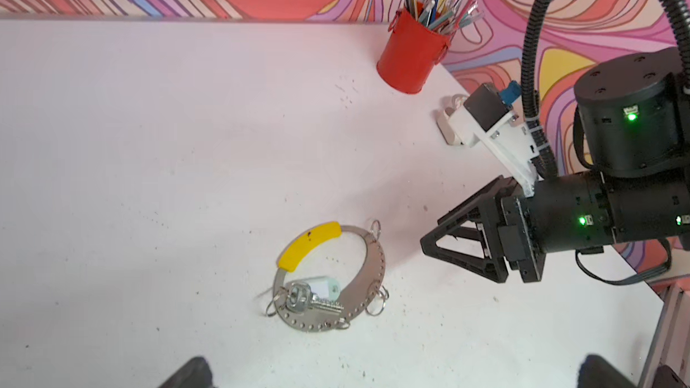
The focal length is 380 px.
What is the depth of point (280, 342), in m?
0.318
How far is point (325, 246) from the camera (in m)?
0.397
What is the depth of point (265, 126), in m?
0.465
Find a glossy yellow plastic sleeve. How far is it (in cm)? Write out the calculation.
Location: (326, 231)
Edges: (279, 266), (337, 222)
Size in the image = sqrt((337 - 279)^2 + (266 - 222)^2) = 73 px
Real size ≈ 7.7 cm
Depth = focal length * real size / size in the image = 380 * 7.7 / 73 = 40.1 cm
